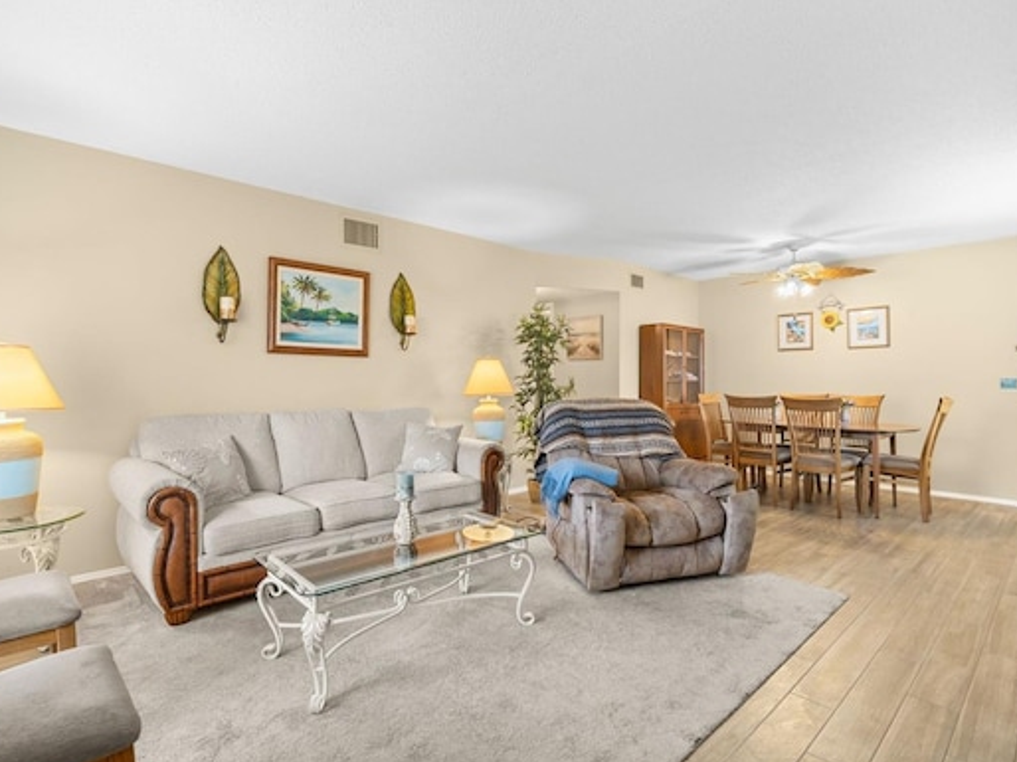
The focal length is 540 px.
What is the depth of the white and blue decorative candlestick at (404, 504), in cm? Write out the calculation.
Opposite edges: (405, 470), (405, 547)
Real size ≈ 35.4 cm
Size in pixels = 547 − 470 = 77 px
Depth = focal length × real size / size in pixels = 540 × 35.4 / 77 = 248.3 cm
